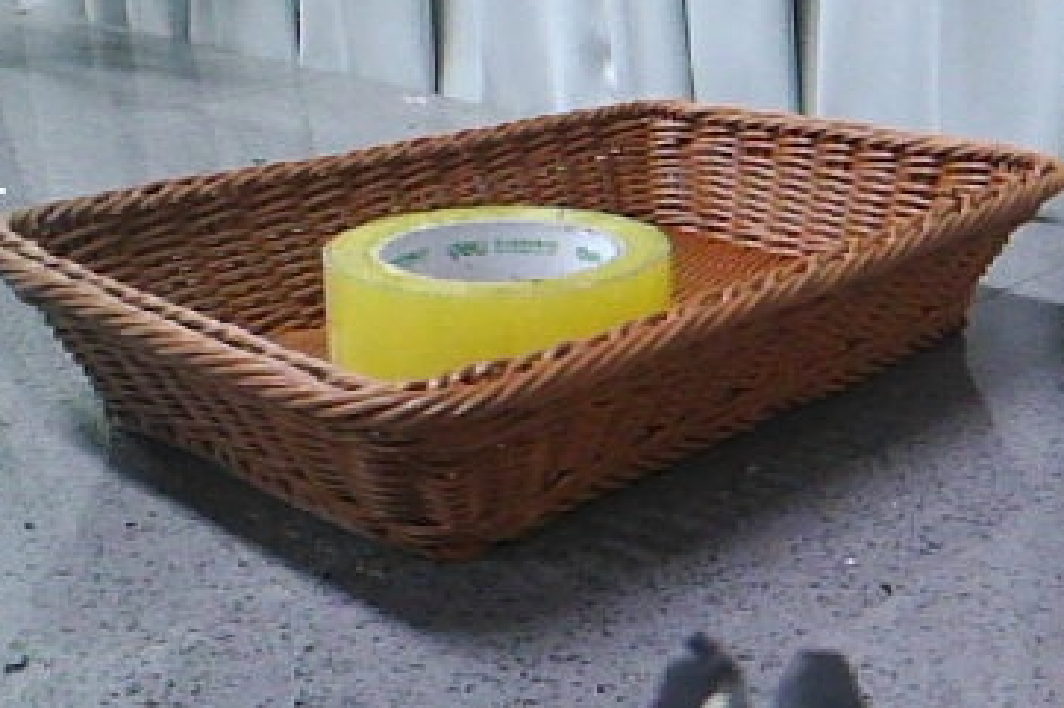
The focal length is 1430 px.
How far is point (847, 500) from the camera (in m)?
0.436
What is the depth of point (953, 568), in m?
0.399
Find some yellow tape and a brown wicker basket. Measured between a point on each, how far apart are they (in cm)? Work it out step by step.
Yellow tape: at (433, 292), depth ≈ 41.8 cm
Brown wicker basket: at (474, 448), depth ≈ 35.8 cm
Difference in the image plane ≈ 4.8 cm
Depth difference = 41.8 - 35.8 = 6.0 cm
Distance = √(difference in the image plane² + depth difference²) = √(4.8² + 6.0²) = 7.7 cm
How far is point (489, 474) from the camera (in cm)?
37.5
